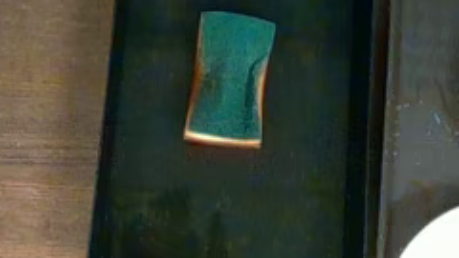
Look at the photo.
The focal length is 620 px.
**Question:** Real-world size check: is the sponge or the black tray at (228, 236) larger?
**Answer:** black tray

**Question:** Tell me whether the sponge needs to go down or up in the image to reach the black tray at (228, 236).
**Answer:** down

